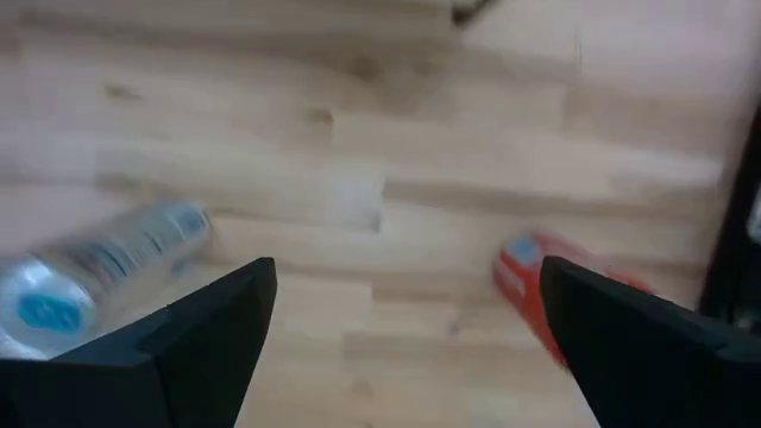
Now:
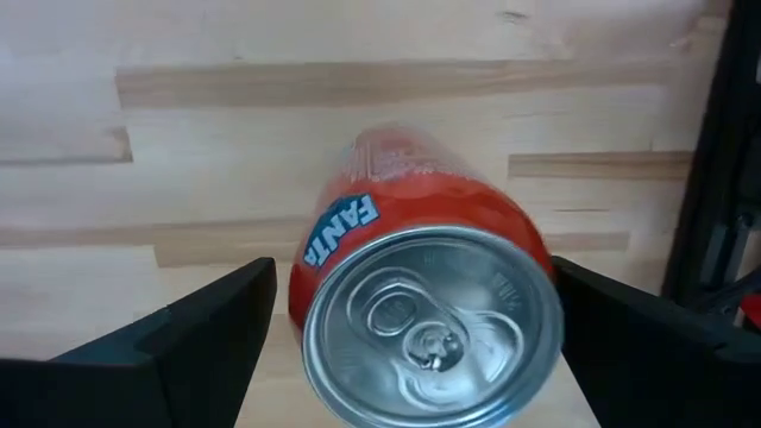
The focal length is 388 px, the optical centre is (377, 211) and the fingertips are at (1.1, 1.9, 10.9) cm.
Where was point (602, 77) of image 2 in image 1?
[660, 216]
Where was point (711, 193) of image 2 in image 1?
[720, 291]
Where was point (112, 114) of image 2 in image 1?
[375, 203]
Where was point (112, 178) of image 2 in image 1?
[363, 241]
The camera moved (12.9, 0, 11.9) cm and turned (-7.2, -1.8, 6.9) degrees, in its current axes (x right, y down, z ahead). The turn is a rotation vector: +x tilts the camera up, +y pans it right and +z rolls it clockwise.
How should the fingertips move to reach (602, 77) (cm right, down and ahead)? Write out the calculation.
Same point in image 1: (660, 216)
Lens distortion: small
Corrected for the turn = (660, 216) rotated by (7.2, 1.8, -6.9) degrees = (678, 131)
Parallax in x = 678 - 602 = 76 px
Pixels from centre = 678 - 377 = 301 px
Depth = (focal length · move right - pixels from centre · move ahead) / parallax = (388 · 12.9 - 301 · 11.9) / 76 = (5005.2 - 3581.9) / 76 = 1423.3 / 76 = 18.7 cm
Right of the camera = (x - centre x) · depth / focal length = (602 - 377) · 18.7 / 388 = 10.8 cm
Down from the camera = (y - centre y) · depth / focal length = (77 - 211) · 18.7 / 388 = -6.5 cm
From the fingertips = (right, down, depth) - fingertips = (10.8, -6.5, 18.7) - (1.1, 1.9, 10.9) = (9.7, -8.4, 7.8) cm
Between the fingers? no
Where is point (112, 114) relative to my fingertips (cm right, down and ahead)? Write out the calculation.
Same point in image 1: (375, 203)
Lens distortion: small
Corrected for the turn = (375, 203) rotated by (7.2, 1.8, -6.9) degrees = (383, 154)
Parallax in x = 383 - 112 = 271 px
Pixels from centre = 383 - 377 = 6 px
Depth = (focal length · move right - pixels from centre · move ahead) / parallax = (388 · 12.9 - 6 · 11.9) / 271 = (5005.2 - 71.4) / 271 = 4933.8 / 271 = 18.2 cm
Right of the camera ≈ -12.6 cm
Down from the camera ≈ -4.6 cm
From the fingertips = (right, down, depth) - fingertips = (-12.6, -4.6, 18.2) - (1.1, 1.9, 10.9) = (-13.7, -6.5, 7.3) cm
Between the fingers? no
